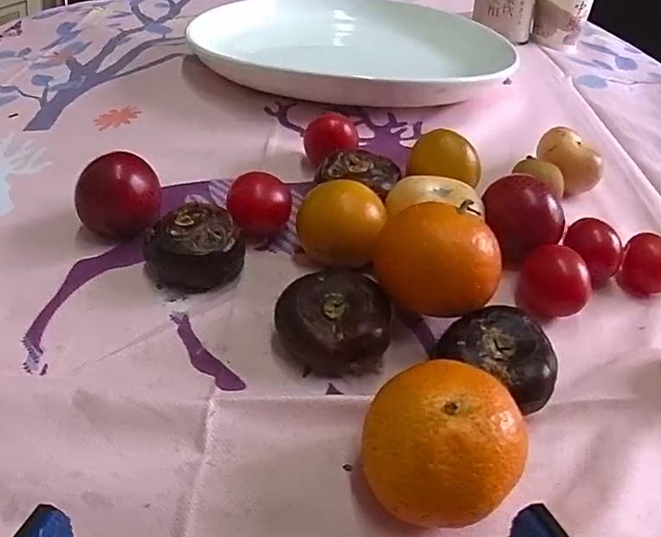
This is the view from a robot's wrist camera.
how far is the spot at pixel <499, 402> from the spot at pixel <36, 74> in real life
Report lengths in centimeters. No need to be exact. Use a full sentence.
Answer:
The Euclidean distance from the spot at pixel <36, 74> to the spot at pixel <499, 402> measures 47 cm.
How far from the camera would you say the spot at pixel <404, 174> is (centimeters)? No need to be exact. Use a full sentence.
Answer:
The spot at pixel <404, 174> sits 28 cm from the camera.
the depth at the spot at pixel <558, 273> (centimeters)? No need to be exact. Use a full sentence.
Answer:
The spot at pixel <558, 273> lies at roughly 20 cm from the camera.
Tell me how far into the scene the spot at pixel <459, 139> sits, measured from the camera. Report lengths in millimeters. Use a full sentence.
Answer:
In camera coordinates, the spot at pixel <459, 139> has a depth of 255 mm.
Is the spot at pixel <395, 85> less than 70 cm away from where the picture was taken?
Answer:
yes
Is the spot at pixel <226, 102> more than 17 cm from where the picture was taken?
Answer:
yes
